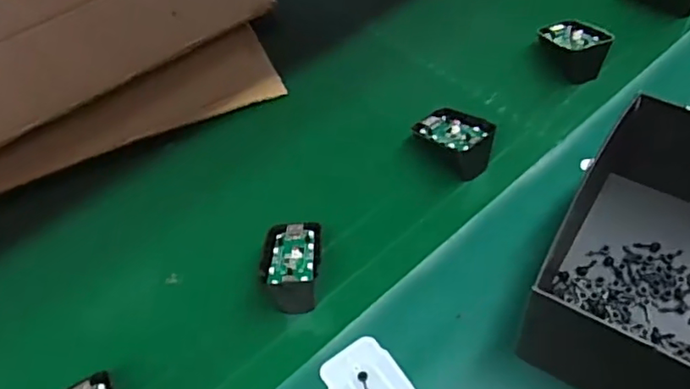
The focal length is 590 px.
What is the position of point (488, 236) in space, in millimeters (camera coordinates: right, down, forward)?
(105, 31, 429)

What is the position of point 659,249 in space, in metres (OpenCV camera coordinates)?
(0.226, 0.040, 0.419)

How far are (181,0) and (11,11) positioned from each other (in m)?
0.250

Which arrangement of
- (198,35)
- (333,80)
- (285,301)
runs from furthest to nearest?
(198,35)
(333,80)
(285,301)

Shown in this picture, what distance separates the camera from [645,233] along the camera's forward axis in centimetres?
42.5

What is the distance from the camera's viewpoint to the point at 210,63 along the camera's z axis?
0.611 m

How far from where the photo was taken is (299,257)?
1.406 ft

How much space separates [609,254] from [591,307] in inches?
1.86

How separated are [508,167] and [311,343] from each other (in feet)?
0.717

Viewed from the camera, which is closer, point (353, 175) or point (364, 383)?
point (364, 383)

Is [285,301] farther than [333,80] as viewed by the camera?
No

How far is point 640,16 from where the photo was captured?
0.607m

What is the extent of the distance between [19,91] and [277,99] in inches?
10.15

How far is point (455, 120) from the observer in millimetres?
500

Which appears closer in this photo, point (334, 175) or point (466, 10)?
point (334, 175)

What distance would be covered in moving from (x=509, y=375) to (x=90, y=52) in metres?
0.516

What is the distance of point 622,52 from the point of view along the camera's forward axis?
0.572 metres

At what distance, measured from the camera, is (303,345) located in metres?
0.420

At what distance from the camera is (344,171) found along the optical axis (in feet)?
1.673

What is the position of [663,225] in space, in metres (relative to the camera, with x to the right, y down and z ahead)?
(0.233, 0.022, 0.426)

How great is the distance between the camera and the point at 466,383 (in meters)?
0.374

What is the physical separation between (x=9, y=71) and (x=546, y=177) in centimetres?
53.6

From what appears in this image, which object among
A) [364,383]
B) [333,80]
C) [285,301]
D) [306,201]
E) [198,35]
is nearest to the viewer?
[364,383]
